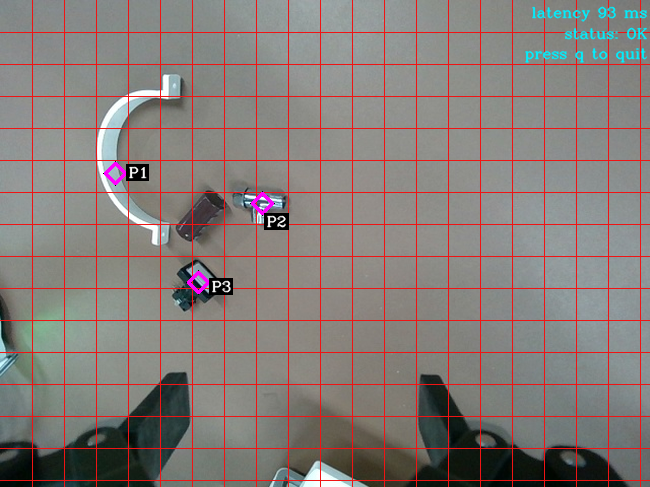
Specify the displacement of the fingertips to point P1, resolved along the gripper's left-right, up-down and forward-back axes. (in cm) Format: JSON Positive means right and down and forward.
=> {"right_cm": -25.5, "down_cm": -12.7, "forward_cm": 33.4}
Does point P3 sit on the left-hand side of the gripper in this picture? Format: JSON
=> {"estimate": true}
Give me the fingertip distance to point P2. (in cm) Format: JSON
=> {"estimate_cm": 30.7}
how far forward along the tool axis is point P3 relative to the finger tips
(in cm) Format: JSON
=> {"estimate_cm": 30.9}
